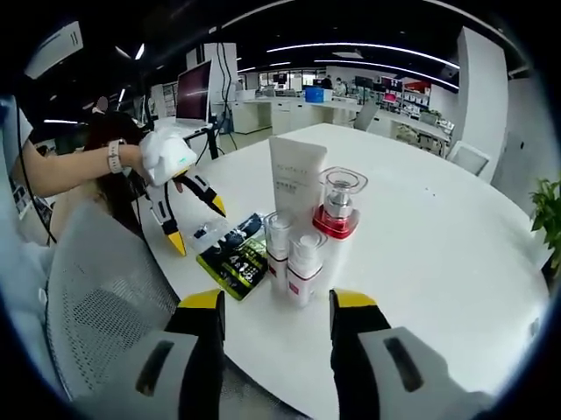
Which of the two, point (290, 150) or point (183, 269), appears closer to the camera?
point (290, 150)

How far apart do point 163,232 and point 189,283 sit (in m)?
0.15

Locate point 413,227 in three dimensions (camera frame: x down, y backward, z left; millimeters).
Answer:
(38, -311, -281)

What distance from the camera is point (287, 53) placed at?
4.15 metres

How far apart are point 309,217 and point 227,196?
0.976ft

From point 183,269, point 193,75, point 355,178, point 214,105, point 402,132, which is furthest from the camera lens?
point 214,105

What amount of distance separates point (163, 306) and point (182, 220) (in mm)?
197

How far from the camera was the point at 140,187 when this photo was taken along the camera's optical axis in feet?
1.95

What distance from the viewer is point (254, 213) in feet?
1.20

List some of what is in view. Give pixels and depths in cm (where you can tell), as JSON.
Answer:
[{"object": "white tube", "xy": [296, 178], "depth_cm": 16.6}, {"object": "potted plant", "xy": [548, 205]}, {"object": "sachets", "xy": [235, 258], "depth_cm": 27.7}, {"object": "red-collared pump bottle", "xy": [337, 205], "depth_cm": 14.7}]

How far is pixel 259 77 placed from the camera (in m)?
4.69

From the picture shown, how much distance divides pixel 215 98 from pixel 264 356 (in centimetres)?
438.6

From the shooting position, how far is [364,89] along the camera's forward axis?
152.43 inches

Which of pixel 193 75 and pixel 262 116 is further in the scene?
pixel 262 116

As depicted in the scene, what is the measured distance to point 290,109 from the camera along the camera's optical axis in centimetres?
254.9

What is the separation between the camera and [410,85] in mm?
3448

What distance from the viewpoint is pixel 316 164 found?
0.15 meters

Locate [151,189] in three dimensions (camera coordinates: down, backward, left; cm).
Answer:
(-3.2, -23.4, 19.5)
